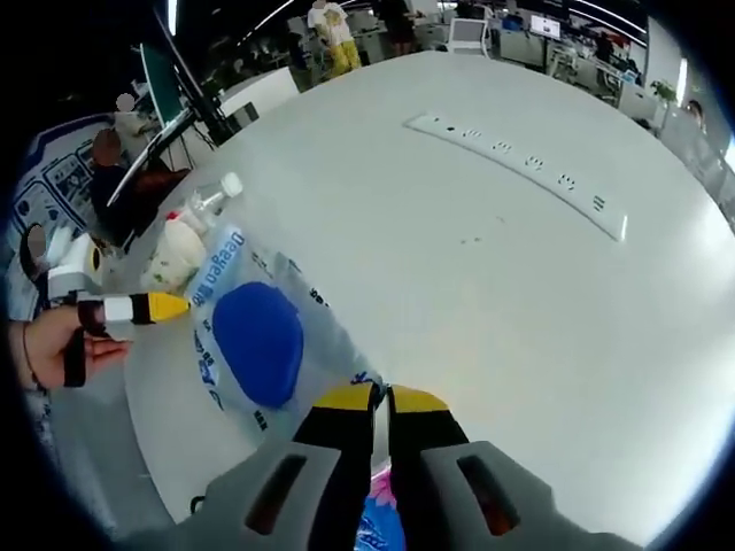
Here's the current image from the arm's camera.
**Tell me how far into the scene pixel (512, 139) sits, measured from the camera. Use cm.**
Its depth is about 23.1 centimetres.

**Checking: how far is pixel (329, 351) from my camera right now, in cm?**
About 14.8 centimetres from the camera.

**Which is closest to the camera between the round white desk at (517, 299) and pixel (464, 163)?**
It's the round white desk at (517, 299).

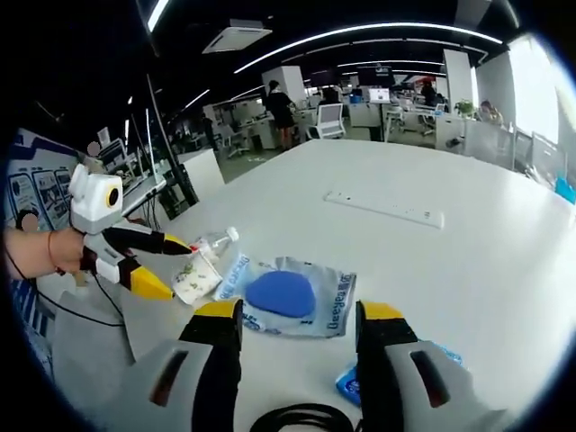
**Tell me how far into the scene pixel (284, 196) sits, measured from the camera. Use cm.**
Its depth is about 53.6 centimetres.

**Checking: how far is the paper cup at (193, 274) from my camera right now, in cm?**
About 26.9 centimetres from the camera.

**Which is closest to the camera between pixel (220, 145) and pixel (338, 238)?**
It's pixel (338, 238).

